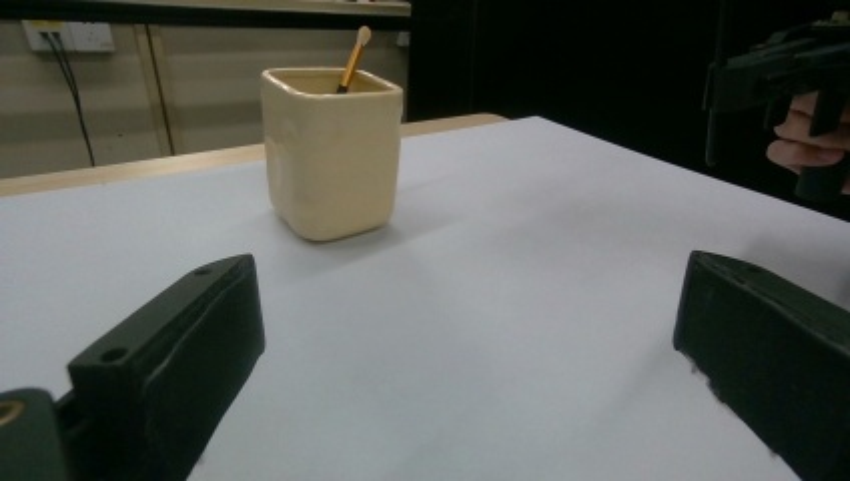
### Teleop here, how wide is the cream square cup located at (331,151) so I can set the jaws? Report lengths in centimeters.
9.4 cm

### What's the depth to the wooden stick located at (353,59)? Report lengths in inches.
13.1 in

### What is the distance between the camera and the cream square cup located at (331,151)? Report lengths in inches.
11.0 in

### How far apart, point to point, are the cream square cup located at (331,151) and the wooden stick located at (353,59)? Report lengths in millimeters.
99 mm

